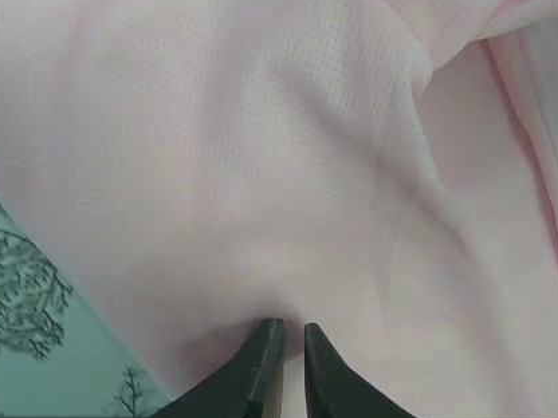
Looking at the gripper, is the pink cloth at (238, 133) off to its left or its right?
left
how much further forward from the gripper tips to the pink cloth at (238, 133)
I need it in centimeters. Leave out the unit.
2.8
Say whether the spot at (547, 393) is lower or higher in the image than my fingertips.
lower
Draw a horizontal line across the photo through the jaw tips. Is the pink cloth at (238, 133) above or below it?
above
